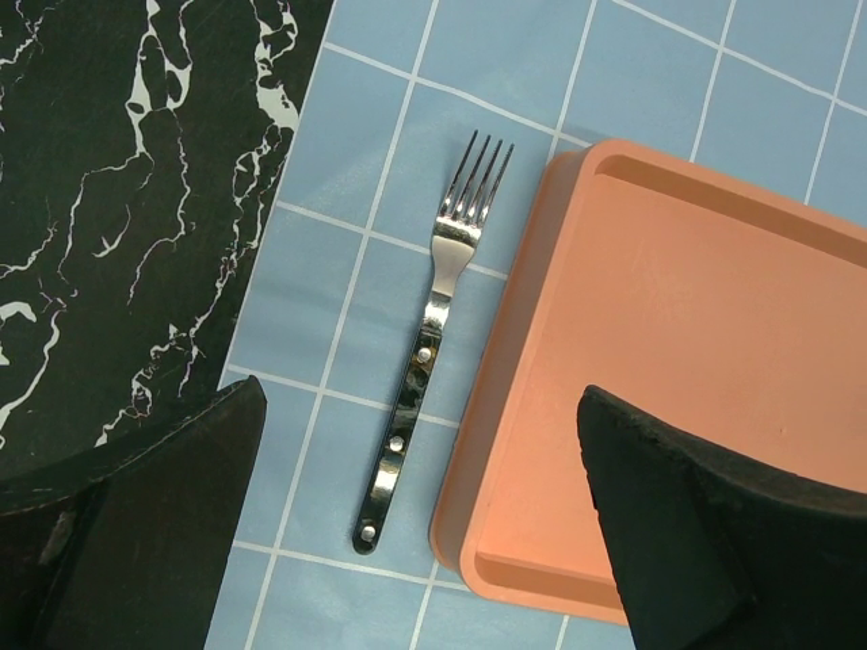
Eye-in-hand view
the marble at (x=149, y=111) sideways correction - left: 12.6 centimetres
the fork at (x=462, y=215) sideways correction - right: 2.0 centimetres
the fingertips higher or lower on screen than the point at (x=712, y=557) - higher
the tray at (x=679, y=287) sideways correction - right: 13.7 centimetres
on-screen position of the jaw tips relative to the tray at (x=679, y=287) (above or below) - below
